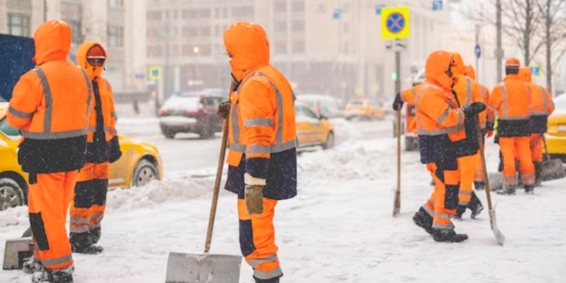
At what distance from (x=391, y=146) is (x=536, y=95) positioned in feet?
30.0

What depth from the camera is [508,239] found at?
297 inches

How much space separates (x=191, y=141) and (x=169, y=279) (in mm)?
19753

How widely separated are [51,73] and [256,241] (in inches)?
79.6

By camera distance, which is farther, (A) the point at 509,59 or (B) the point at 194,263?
(A) the point at 509,59

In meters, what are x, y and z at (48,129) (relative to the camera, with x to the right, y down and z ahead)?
(-1.73, -0.09, 5.64)

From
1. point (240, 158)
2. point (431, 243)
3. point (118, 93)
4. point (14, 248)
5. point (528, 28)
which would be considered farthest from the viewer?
point (118, 93)

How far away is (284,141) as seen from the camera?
16.4 ft

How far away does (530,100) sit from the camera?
10484 millimetres

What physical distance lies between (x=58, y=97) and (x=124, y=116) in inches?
1812

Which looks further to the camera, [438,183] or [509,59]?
[509,59]

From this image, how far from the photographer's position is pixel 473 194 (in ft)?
28.5

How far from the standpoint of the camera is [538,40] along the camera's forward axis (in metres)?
24.6

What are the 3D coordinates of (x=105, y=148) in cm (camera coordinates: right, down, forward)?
(-160, 6, 685)

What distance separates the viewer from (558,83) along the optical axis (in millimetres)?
35812

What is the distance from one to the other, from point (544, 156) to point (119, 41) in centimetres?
4568

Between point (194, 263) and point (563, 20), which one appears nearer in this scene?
point (194, 263)

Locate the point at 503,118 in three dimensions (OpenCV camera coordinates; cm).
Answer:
(298, -31, 1032)

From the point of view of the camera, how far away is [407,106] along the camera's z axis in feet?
58.2

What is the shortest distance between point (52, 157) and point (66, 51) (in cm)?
83

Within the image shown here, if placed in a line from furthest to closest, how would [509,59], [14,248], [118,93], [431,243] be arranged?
[118,93], [509,59], [431,243], [14,248]

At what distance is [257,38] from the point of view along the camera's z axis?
196 inches

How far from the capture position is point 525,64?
1938 cm
